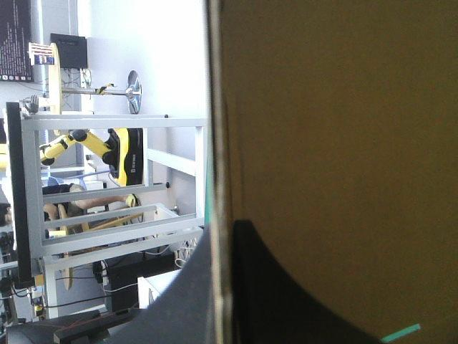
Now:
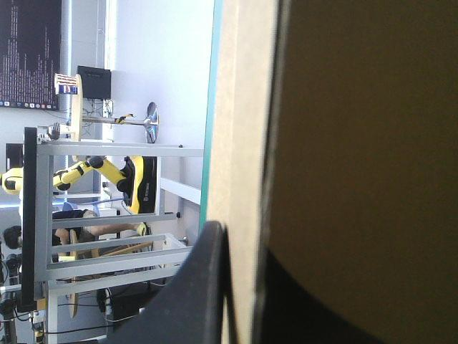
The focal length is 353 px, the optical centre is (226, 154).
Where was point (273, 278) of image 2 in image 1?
on the gripper
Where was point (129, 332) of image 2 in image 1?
on the gripper
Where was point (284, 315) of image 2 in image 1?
on the gripper
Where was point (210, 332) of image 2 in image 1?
on the gripper
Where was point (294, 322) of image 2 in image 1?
on the gripper
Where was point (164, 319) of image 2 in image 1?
on the gripper
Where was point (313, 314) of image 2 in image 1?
on the gripper
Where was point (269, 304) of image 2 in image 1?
on the gripper
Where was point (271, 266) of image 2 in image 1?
on the gripper
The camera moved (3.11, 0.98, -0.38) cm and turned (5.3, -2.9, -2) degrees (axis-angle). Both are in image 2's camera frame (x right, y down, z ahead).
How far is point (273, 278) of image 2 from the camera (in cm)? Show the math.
Same point in image 1: it moves with the camera, so can't triangulate
Depth by eye ≈ 8.1 cm
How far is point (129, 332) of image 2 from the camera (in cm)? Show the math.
Same point in image 1: it moves with the camera, so can't triangulate
Depth by eye ≈ 6.1 cm
